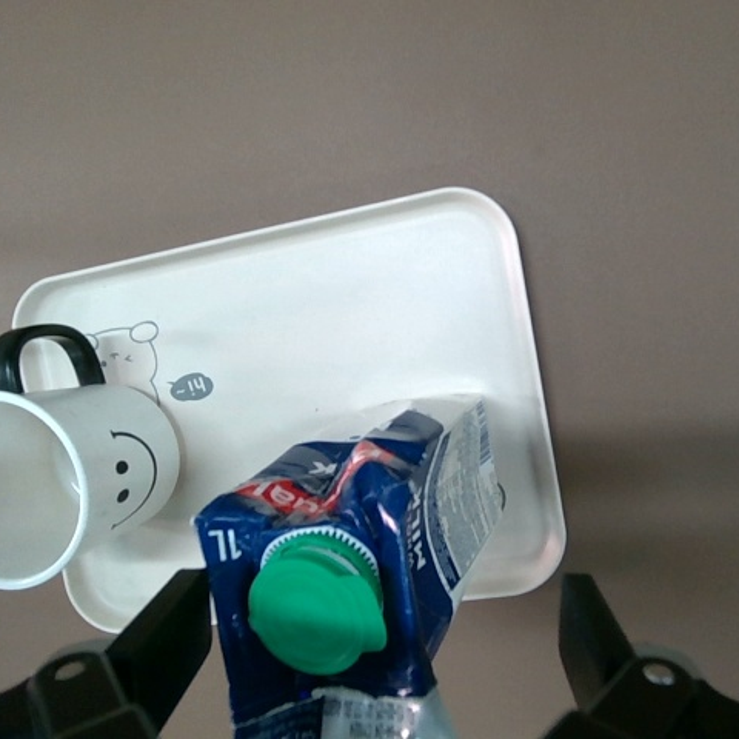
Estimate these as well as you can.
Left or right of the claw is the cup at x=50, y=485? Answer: Left
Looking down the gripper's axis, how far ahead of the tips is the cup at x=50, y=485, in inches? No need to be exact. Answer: 7 in
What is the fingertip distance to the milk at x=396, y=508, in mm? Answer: 30 mm
